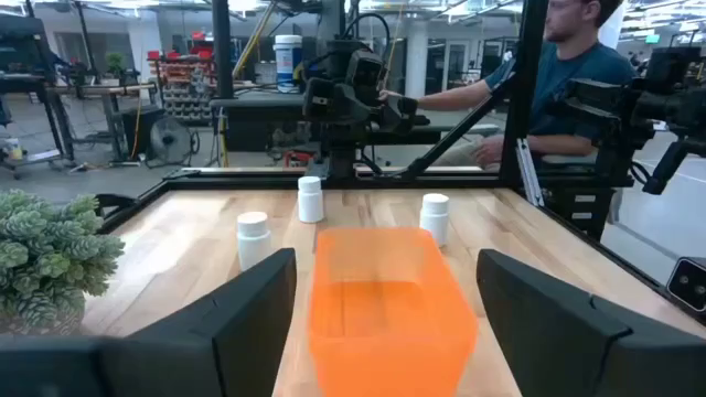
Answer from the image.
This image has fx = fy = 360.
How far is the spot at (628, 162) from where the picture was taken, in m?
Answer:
Roughly 0.742 m from the viewpoint.
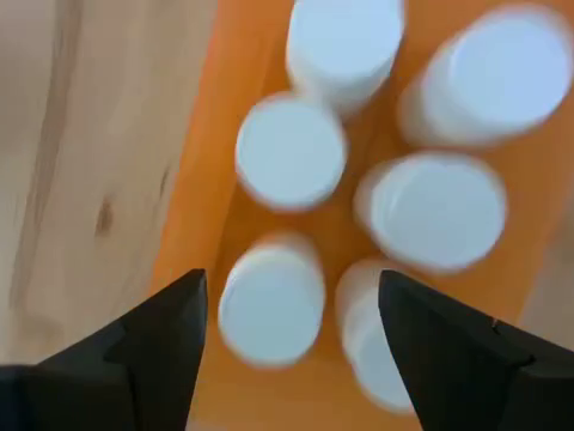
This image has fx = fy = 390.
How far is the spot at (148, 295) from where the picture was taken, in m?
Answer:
Roughly 0.234 m from the viewpoint.
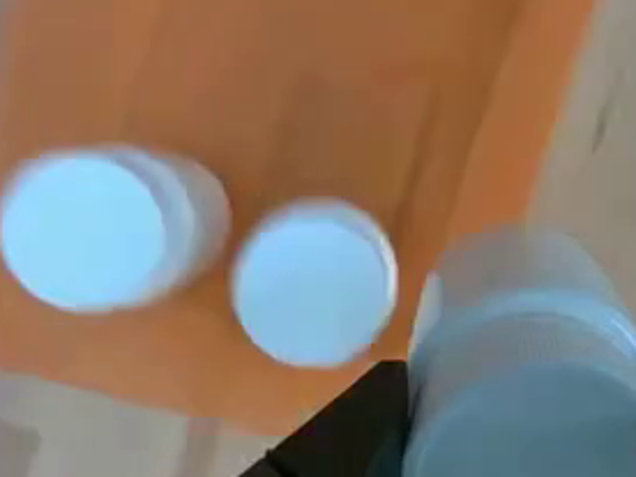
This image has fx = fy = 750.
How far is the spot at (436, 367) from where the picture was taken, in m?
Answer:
Roughly 0.102 m from the viewpoint.
